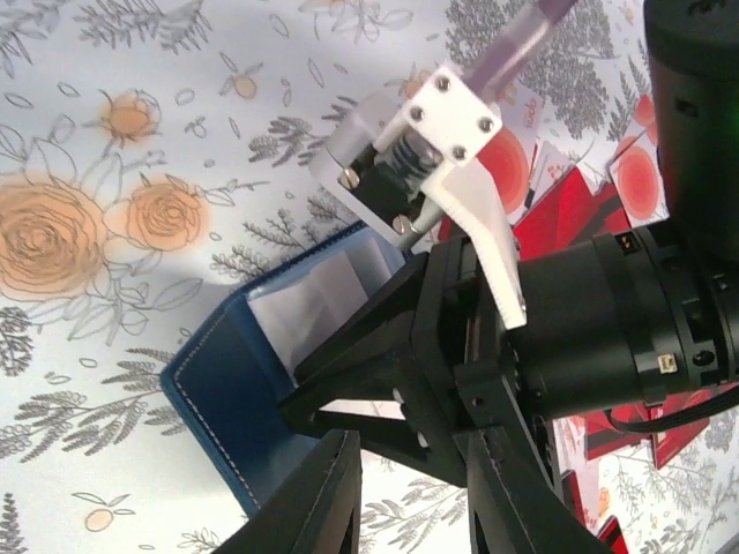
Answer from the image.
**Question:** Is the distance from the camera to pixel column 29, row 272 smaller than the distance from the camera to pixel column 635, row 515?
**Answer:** yes

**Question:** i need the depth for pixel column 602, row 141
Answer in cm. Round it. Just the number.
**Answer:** 33

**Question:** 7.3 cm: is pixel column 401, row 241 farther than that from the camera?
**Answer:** yes

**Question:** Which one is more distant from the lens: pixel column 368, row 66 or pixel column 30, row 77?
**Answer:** pixel column 368, row 66

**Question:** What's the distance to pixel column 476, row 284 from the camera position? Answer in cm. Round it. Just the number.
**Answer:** 16

